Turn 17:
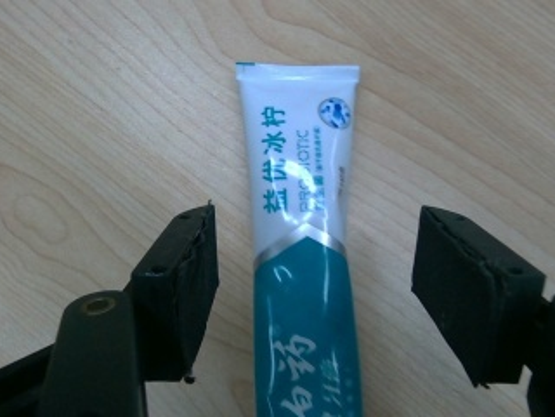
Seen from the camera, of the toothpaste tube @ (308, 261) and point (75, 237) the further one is point (75, 237).
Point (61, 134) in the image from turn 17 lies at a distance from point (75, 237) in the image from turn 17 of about 4.1 cm.
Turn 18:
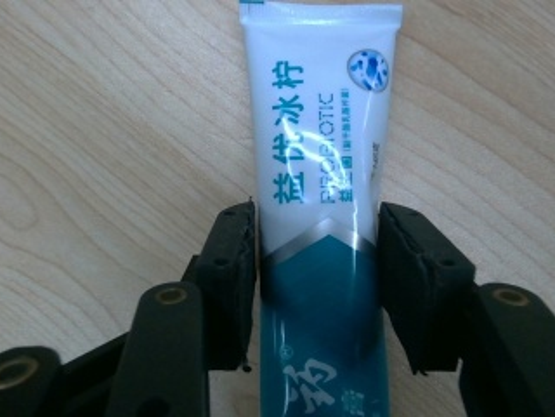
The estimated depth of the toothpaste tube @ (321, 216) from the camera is 7.9 cm.
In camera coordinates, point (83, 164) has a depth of 11.7 cm.
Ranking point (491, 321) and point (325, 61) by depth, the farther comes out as point (325, 61).
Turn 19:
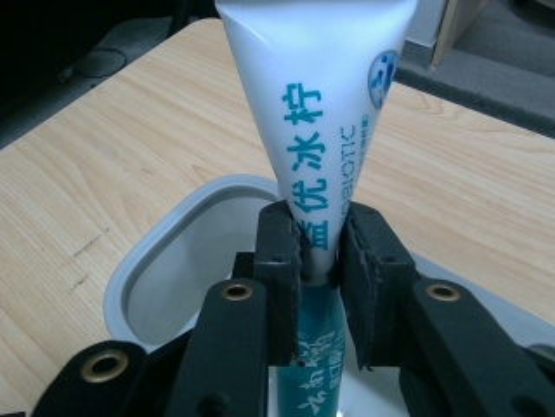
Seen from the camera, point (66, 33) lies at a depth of 129.5 cm.
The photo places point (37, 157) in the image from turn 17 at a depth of 14.6 cm.
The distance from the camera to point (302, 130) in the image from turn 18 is 8.2 cm.
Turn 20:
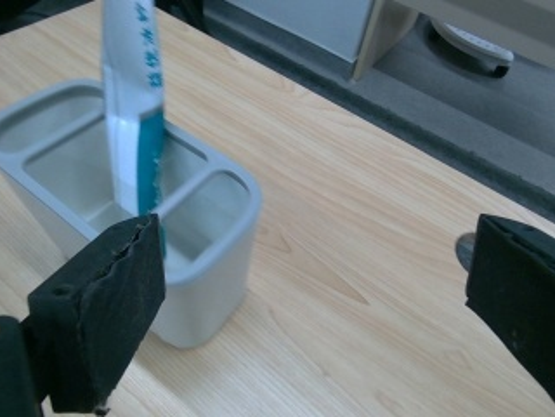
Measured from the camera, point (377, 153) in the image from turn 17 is 14.4 cm away.
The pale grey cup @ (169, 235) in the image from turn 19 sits 13.9 cm from the camera.
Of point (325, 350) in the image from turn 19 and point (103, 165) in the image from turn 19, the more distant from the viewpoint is point (103, 165) in the image from turn 19.
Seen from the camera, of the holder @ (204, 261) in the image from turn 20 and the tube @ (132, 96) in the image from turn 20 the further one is the tube.
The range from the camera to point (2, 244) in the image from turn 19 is 27.5 cm.
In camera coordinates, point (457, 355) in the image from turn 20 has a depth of 27.0 cm.
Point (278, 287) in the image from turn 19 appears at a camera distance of 7.6 cm.
